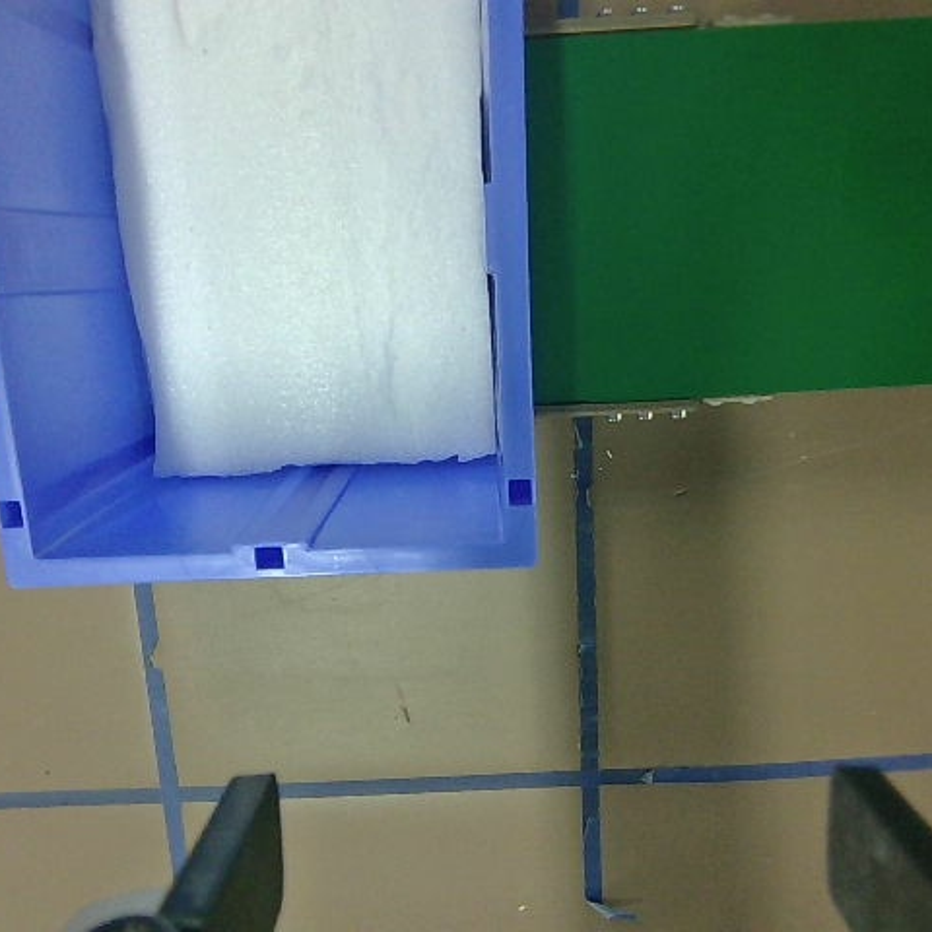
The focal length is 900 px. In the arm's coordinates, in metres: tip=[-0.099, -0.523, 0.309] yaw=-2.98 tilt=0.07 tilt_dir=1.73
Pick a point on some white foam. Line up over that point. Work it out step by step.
White foam: pixel (298, 136)
Where the gripper would land: (513, 537)
Offset right in the image ≈ -0.090 m
Offset up in the image ≈ 0.162 m
Image right, in the arm's axes = (cos(yaw), sin(yaw)) = (cos(-2.98), sin(-2.98)) = (-0.987, -0.161)
Image up, in the arm's axes = (-sin(yaw), cos(yaw)) = (0.161, -0.987)
Move = offset right × image right + offset up × image up = -0.090 × (-0.987, -0.161) + 0.162 × (0.161, -0.987) = (0.115, -0.145) m
Target = tip + move = (-0.099, -0.523) + (0.115, -0.145) = (0.016, -0.668) m
Distance to move = √(0.115² + (-0.145)²) = 0.185 m
Lined up before moving (within 0.02 m)? 0.185 ≥ 0.02, so no
